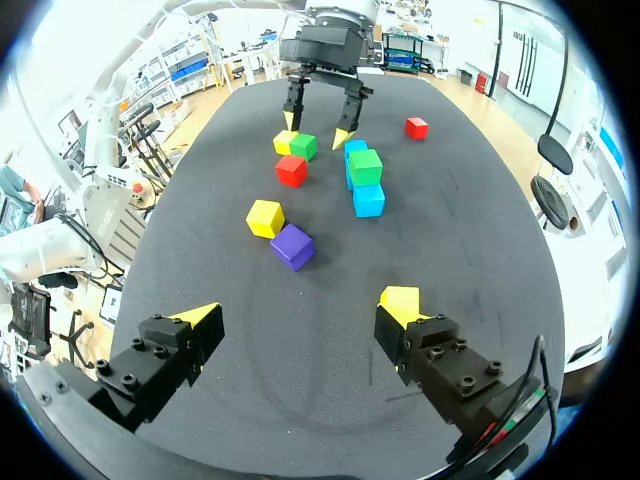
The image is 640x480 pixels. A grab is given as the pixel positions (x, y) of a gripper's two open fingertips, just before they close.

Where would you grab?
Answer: [[267, 180], [319, 170]]

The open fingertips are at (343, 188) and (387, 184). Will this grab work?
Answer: Yes

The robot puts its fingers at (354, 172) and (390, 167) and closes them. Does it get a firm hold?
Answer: No

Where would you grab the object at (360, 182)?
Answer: [[343, 187], [387, 183]]

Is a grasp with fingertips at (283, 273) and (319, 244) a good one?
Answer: Yes

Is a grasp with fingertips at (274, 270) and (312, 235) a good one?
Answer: Yes

